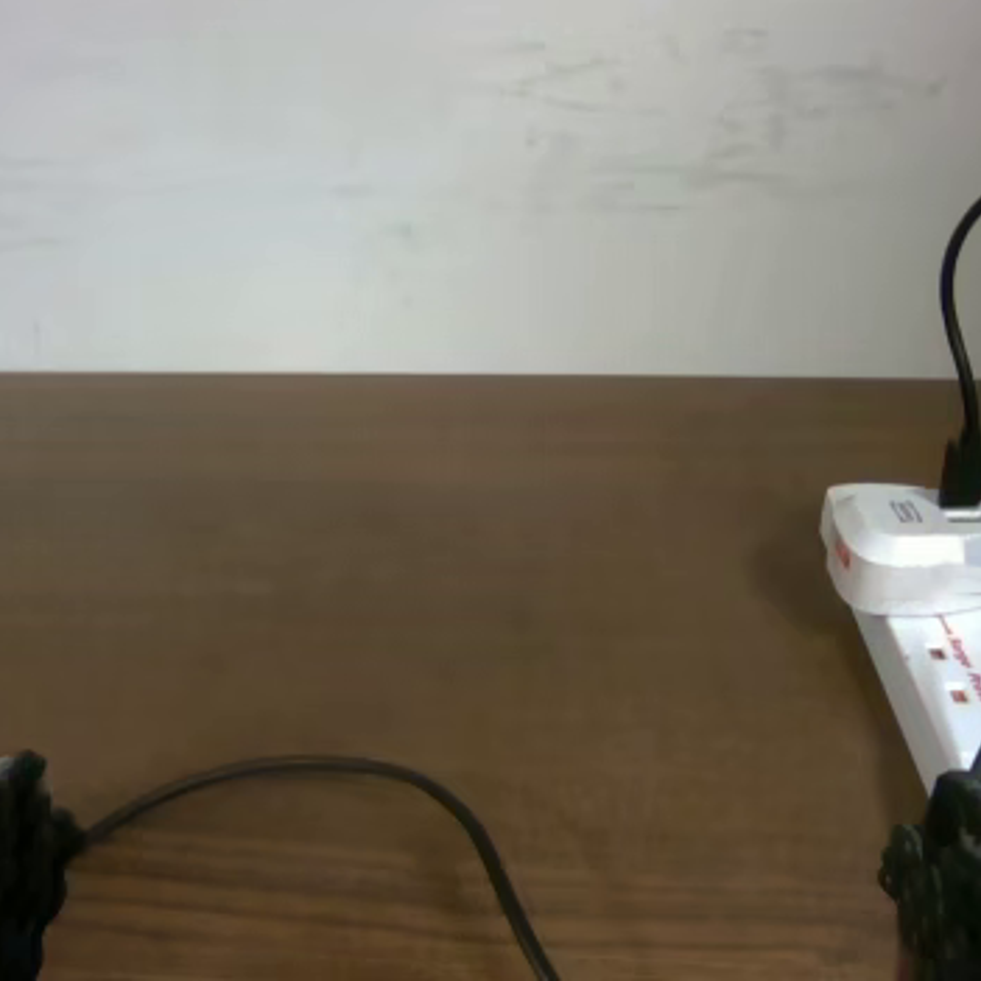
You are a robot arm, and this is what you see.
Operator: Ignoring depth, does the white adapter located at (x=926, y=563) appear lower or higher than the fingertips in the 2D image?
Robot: The white adapter located at (x=926, y=563) is higher in the 2D image.
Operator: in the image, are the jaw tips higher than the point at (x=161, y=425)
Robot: No.
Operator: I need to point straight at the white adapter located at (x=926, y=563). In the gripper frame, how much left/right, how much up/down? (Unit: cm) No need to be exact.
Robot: Go 16cm right and 10cm down.
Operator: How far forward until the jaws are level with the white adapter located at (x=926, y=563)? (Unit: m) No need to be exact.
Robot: Roughly 0.22m.
